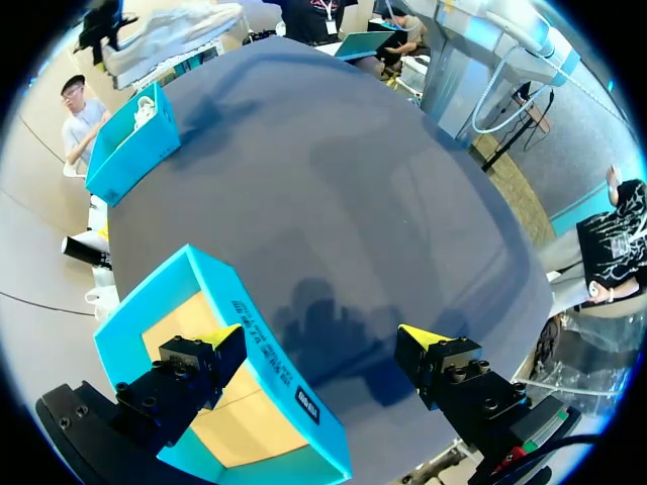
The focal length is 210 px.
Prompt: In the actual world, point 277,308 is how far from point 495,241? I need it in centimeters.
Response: About 49.8 centimeters

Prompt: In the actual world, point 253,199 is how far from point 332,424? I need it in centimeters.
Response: About 43.2 centimeters

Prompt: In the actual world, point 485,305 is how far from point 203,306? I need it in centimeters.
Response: About 56.2 centimeters

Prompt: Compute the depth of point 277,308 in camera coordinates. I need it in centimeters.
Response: About 34.7 centimeters

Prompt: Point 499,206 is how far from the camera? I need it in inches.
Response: About 15.9 inches

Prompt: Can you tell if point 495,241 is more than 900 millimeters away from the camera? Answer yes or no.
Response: No

